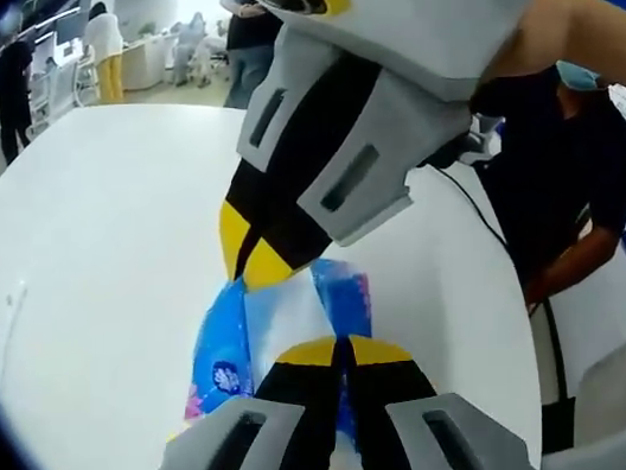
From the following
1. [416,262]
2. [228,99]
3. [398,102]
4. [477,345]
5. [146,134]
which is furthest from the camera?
[228,99]

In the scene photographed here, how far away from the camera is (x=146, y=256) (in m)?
0.195

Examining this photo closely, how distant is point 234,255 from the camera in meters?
0.121

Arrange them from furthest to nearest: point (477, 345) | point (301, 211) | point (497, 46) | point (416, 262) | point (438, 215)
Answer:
point (438, 215)
point (416, 262)
point (477, 345)
point (301, 211)
point (497, 46)

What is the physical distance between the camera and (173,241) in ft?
0.691

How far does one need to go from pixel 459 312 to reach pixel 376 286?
8.4 centimetres

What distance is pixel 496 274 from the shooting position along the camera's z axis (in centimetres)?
22.4

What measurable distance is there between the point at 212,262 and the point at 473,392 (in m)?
0.244

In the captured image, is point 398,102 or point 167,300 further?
point 167,300

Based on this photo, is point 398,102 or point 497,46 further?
point 398,102

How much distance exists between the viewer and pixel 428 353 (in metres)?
0.167

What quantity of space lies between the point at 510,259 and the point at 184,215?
38.2 cm

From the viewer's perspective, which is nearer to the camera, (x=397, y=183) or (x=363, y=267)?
(x=397, y=183)

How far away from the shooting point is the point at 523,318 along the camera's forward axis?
0.187m

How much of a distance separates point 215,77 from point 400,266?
367.8cm

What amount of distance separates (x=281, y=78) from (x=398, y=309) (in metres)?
0.184

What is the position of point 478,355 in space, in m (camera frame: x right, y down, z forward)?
(0.139, 0.108, 0.164)

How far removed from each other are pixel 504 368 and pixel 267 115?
0.861ft

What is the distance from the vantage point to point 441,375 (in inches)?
6.05

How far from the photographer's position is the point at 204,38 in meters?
2.354

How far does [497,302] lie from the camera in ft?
0.658

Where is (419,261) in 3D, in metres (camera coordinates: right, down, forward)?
(0.103, 0.027, 0.228)

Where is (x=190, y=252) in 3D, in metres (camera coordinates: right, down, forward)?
(-0.111, 0.016, 0.206)
